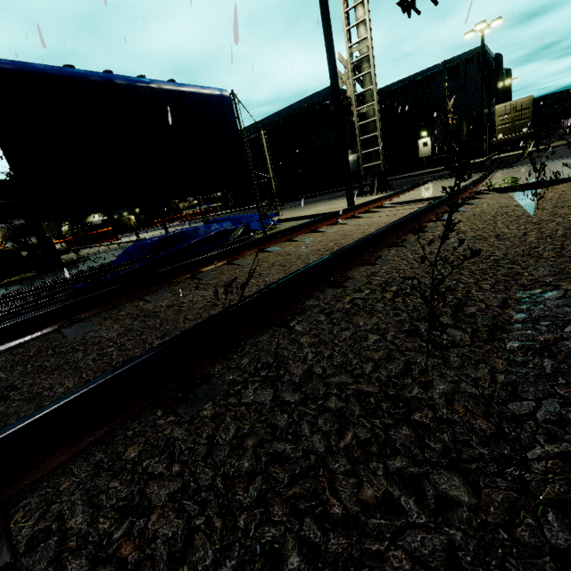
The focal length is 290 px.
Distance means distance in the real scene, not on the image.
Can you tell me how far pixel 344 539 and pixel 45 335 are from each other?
9.86 feet

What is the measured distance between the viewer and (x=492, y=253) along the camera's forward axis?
2.48 metres

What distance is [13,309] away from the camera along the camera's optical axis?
3924 millimetres

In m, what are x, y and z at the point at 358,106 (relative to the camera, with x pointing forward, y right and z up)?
(10.78, 2.75, 6.76)

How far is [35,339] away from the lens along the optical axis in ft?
8.43

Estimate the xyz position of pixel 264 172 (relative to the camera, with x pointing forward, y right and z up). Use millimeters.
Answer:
(42375, -3112, 16751)

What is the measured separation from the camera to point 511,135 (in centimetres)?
2491

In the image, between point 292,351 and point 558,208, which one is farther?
point 558,208

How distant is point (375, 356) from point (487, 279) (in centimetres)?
125

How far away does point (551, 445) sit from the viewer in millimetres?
851

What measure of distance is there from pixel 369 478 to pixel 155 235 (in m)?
20.3

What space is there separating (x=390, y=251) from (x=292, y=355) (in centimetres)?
191

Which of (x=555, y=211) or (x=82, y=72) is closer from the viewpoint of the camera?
(x=555, y=211)

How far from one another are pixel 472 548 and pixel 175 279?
3.41 meters

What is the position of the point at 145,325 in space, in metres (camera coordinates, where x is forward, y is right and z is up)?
(2.36, -1.15, -0.33)

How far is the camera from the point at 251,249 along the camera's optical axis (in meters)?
4.39

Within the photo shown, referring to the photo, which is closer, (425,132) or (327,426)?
(327,426)

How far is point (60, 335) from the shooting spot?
8.30 feet

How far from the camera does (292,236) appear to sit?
487 centimetres

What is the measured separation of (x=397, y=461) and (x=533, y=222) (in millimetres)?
3666

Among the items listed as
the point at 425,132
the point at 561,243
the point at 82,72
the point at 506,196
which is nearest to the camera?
the point at 561,243

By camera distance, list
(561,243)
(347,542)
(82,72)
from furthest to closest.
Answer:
(82,72) > (561,243) > (347,542)

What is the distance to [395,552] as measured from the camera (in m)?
0.69
